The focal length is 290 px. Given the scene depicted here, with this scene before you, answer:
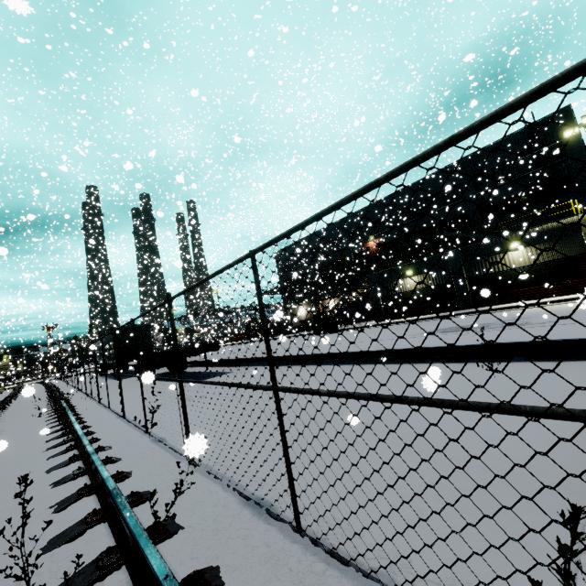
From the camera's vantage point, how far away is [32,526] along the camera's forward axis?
8.81 ft

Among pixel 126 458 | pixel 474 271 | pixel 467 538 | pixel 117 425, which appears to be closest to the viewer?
pixel 467 538

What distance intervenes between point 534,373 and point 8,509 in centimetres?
839

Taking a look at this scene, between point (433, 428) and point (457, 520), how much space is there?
243cm

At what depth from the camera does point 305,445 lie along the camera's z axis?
11.9 ft

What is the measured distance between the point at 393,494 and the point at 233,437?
2674mm

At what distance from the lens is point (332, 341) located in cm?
1997

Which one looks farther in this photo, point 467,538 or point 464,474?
point 464,474

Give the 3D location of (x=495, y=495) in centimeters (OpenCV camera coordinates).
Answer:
(152, 152, 220)

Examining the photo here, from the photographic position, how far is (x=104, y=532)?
239 cm

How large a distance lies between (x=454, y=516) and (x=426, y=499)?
254mm

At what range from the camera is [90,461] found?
3.84 meters

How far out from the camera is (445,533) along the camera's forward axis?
73.9 inches

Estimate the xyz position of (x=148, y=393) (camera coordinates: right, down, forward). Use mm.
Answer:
(-5479, 3810, 11133)

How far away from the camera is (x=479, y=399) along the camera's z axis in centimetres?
496

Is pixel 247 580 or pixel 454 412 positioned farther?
pixel 454 412

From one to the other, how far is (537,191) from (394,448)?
32429 mm

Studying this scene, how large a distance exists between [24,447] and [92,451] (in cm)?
334

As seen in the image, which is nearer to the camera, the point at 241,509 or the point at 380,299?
the point at 241,509

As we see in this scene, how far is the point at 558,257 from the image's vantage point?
19.4 m

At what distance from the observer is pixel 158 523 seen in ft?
6.89

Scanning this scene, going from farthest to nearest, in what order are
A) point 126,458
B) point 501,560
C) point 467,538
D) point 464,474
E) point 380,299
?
point 380,299, point 126,458, point 464,474, point 467,538, point 501,560

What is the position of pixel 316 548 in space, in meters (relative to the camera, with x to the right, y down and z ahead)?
(0.15, 1.65, 1.88)
